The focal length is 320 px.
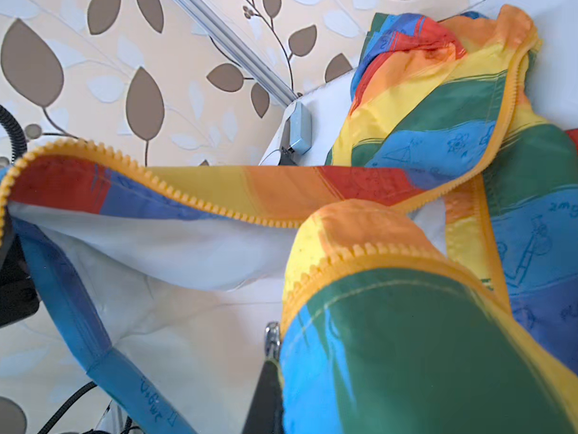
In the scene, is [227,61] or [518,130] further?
[227,61]

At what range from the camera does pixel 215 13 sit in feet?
2.404

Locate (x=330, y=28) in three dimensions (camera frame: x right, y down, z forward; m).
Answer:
(0.082, -0.355, 0.616)

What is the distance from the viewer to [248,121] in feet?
2.737

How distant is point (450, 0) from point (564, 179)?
38.7 cm

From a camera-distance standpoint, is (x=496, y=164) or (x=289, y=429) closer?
(x=289, y=429)

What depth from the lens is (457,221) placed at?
0.851 ft

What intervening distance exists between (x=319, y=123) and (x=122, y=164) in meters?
0.533

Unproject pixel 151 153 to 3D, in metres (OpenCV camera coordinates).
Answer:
(-0.313, -0.138, 0.710)

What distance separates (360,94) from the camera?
0.402 m

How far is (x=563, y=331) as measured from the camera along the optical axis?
0.612 ft

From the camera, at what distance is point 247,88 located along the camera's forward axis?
0.831m

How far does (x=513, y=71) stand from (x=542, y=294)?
184 millimetres

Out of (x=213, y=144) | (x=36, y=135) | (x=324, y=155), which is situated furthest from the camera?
(x=213, y=144)

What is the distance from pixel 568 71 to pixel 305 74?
1.884ft

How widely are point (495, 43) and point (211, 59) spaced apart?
2.165 feet

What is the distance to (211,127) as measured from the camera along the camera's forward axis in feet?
2.565

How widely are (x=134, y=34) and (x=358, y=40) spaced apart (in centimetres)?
49.1

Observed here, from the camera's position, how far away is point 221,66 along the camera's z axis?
79.1cm

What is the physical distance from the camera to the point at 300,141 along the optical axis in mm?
584

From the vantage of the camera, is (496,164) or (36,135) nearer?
(496,164)

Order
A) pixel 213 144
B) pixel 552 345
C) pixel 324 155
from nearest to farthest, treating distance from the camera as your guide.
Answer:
pixel 552 345 < pixel 324 155 < pixel 213 144

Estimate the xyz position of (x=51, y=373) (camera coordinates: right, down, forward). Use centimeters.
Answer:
(-46.2, 28.0, 63.1)
